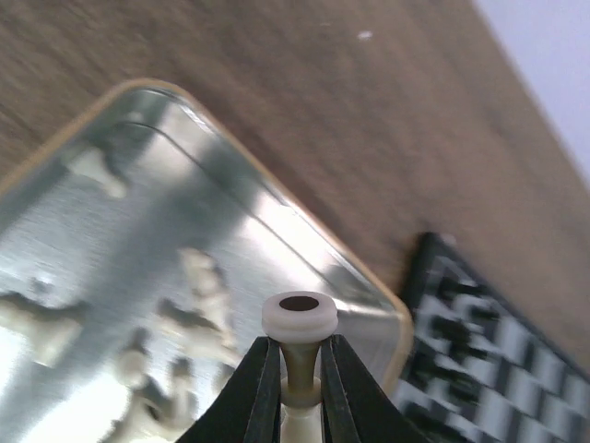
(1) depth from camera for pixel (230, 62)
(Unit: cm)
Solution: 22.1 centimetres
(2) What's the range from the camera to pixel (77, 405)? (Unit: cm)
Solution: 16.0 centimetres
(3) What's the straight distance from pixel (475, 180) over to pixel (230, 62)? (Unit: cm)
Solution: 24.5 centimetres
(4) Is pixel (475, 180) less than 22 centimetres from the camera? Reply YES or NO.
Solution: NO
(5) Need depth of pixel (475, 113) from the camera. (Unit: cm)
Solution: 34.8 centimetres
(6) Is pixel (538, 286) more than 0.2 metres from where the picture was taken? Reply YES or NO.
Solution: YES
